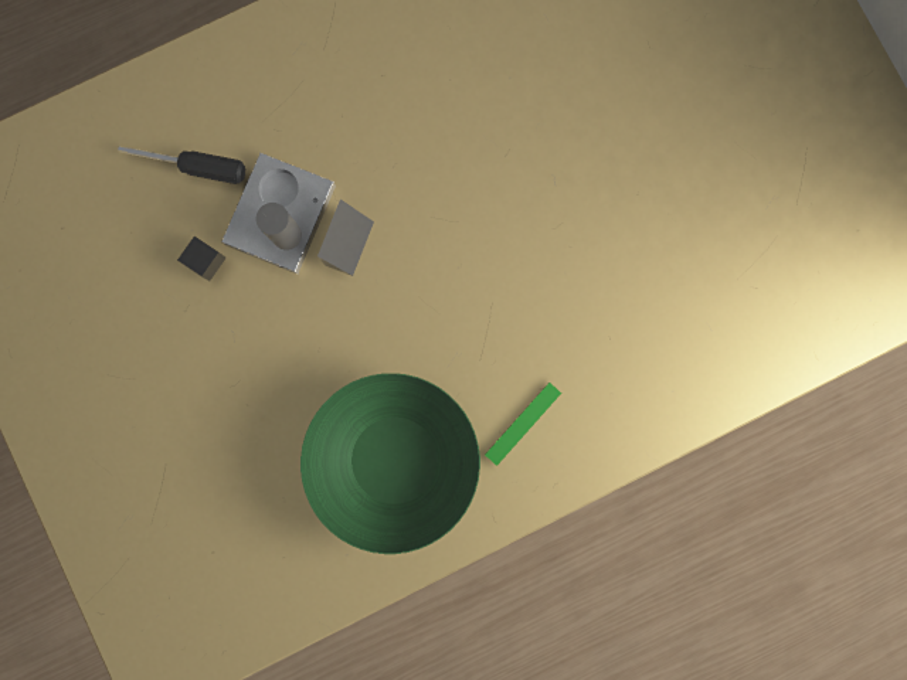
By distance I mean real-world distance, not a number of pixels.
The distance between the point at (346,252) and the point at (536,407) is 236 millimeters.
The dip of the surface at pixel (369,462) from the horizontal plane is 0 deg.
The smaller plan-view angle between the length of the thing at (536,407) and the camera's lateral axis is 48 deg.
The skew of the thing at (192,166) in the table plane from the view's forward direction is 80 deg.
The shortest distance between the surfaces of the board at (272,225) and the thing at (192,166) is 7 millimeters.
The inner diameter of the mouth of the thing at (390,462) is 159 millimeters.
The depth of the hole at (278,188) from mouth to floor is 13 millimeters.
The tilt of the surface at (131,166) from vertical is 90 deg.
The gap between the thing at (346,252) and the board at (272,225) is 20 millimeters.
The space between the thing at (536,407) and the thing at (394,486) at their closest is 29 millimeters.
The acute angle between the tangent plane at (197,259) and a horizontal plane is 0 deg.
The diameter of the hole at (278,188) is 39 millimeters.
